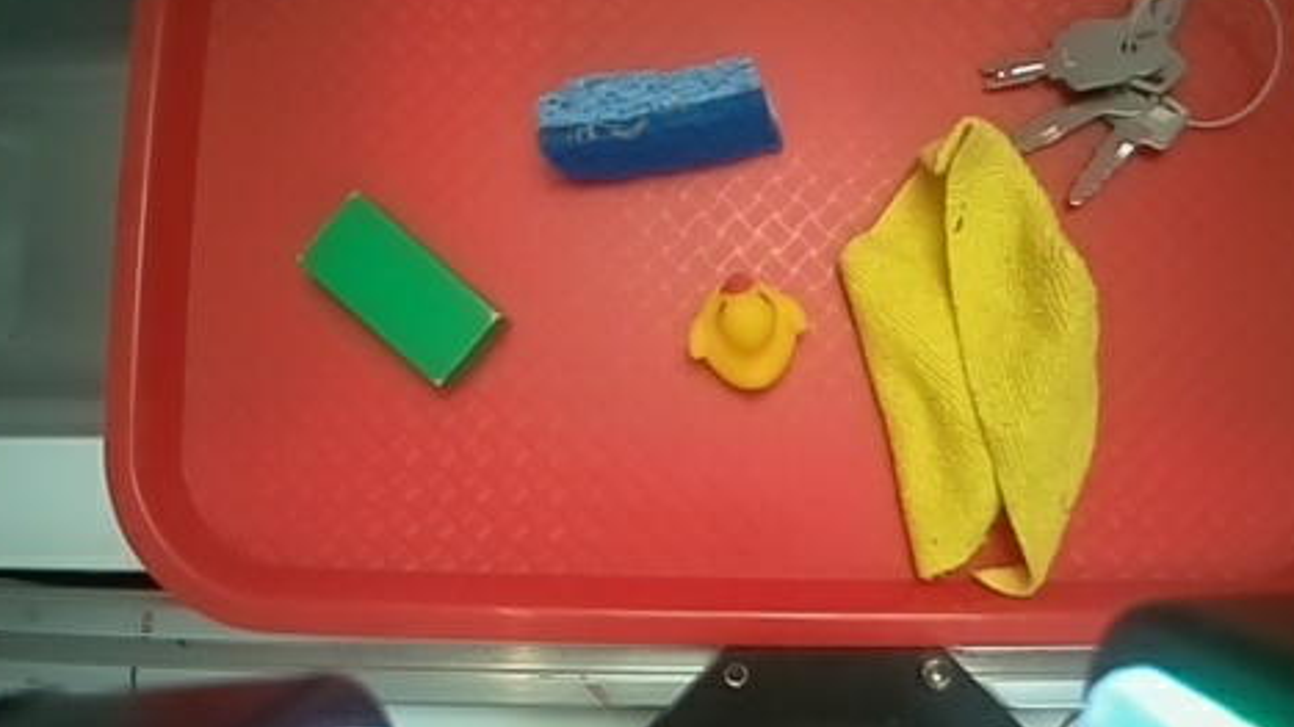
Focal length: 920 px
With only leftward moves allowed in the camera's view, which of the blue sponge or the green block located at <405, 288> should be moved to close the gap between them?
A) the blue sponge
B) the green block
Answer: A)
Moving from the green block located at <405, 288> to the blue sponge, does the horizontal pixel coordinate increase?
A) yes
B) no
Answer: A)
